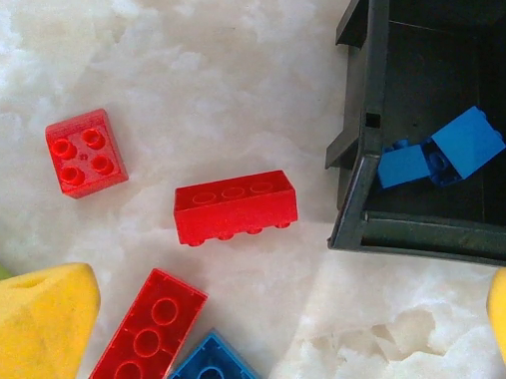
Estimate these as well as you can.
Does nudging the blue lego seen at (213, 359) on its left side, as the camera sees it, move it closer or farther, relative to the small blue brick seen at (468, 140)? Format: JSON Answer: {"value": "closer"}
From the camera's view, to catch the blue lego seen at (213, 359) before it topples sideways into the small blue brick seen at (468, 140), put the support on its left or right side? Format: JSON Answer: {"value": "right"}
